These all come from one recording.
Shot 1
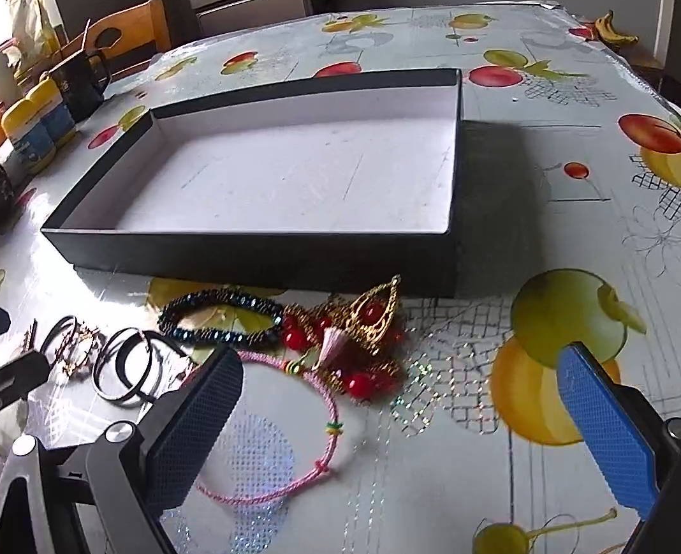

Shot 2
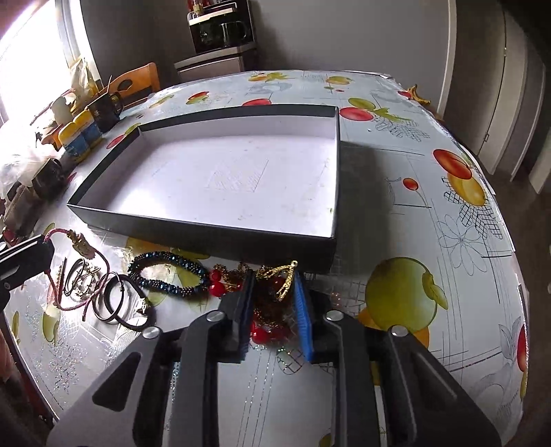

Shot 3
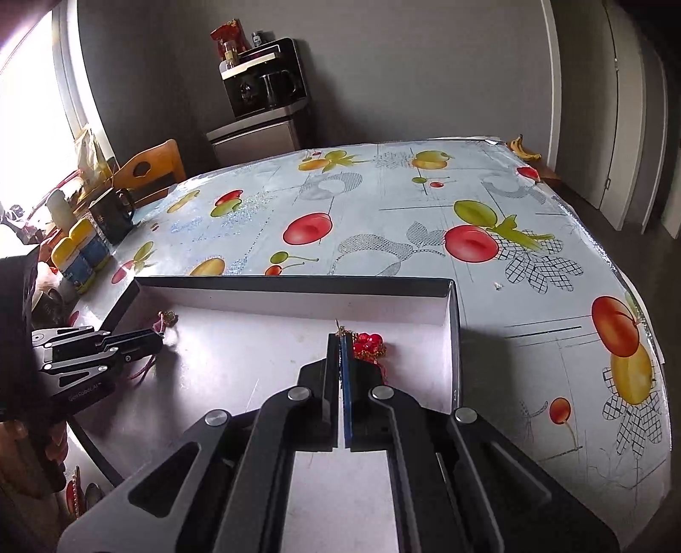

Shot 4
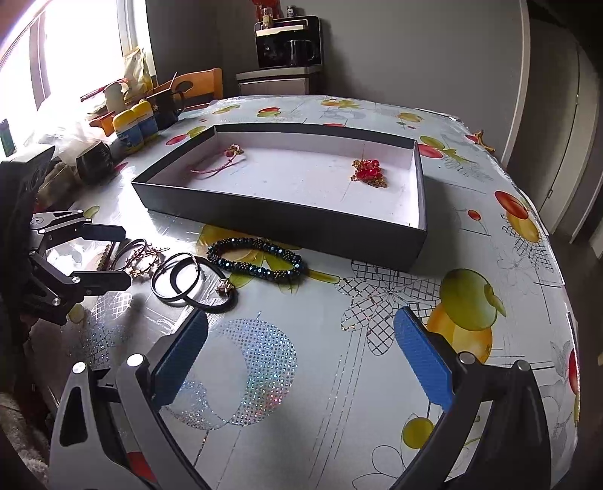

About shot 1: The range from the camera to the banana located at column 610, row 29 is 77 centimetres.
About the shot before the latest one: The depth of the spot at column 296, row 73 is 93 centimetres.
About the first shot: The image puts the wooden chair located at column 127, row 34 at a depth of 70 centimetres.
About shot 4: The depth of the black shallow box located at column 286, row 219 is 16 centimetres.
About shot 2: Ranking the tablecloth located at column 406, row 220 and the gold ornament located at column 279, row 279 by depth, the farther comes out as the tablecloth.
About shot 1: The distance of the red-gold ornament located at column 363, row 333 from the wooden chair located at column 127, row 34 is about 95 centimetres.
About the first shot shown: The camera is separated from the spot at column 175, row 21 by 129 centimetres.
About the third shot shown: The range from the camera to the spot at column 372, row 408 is 8 centimetres.
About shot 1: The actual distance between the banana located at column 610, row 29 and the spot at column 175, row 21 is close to 162 centimetres.
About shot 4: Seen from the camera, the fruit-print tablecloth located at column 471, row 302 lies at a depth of 13 centimetres.
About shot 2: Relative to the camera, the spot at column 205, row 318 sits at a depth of 7 centimetres.
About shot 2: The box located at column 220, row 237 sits 12 centimetres from the camera.
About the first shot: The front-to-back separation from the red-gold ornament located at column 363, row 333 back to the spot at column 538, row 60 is 16 centimetres.
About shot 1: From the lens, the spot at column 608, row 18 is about 76 centimetres away.
